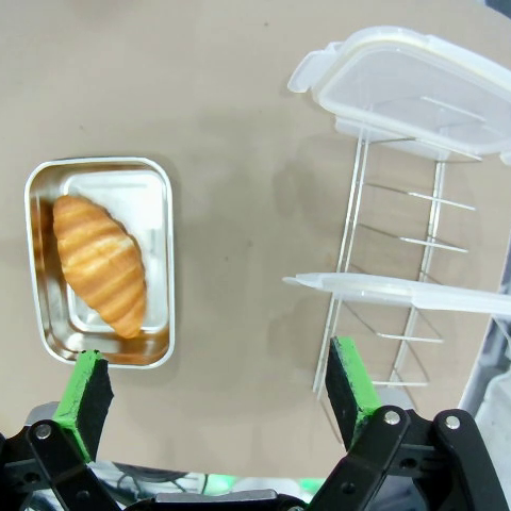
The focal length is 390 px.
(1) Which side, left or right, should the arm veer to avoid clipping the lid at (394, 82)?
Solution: left
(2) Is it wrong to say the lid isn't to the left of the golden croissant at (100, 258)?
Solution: no
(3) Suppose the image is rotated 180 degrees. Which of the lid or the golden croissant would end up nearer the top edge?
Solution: the golden croissant
